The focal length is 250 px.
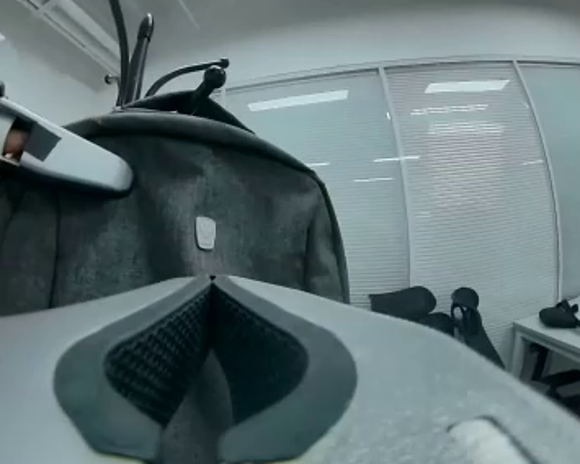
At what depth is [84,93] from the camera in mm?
1428

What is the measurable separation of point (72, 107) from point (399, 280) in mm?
2663

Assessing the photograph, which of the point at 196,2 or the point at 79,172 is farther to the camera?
the point at 196,2

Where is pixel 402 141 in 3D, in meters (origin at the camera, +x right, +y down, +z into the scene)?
(0.666, -0.477, 1.367)

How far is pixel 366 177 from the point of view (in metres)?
1.386

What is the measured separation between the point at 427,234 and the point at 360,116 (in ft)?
2.461

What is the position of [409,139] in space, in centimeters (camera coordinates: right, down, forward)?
(70.8, -48.4, 136.5)

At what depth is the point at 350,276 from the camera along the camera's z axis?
1.384 meters

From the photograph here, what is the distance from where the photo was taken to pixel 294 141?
1.430 metres

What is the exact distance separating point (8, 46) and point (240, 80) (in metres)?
1.799

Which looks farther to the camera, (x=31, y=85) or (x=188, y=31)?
(x=188, y=31)

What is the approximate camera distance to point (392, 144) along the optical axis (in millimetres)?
1374

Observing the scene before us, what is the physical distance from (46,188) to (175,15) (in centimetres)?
243.1

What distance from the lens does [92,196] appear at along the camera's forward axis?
0.123 m

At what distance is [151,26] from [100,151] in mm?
355

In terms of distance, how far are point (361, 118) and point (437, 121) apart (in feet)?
1.498

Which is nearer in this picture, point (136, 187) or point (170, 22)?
point (136, 187)

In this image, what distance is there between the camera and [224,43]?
1455 mm

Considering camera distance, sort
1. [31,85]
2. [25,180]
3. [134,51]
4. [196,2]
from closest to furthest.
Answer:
[25,180] → [134,51] → [31,85] → [196,2]

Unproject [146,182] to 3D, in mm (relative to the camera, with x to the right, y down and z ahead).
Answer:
(-94, -30, 143)

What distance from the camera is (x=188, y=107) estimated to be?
0.191 meters

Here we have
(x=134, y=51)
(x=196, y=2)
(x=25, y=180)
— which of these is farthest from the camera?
(x=196, y=2)

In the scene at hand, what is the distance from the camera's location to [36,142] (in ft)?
0.265
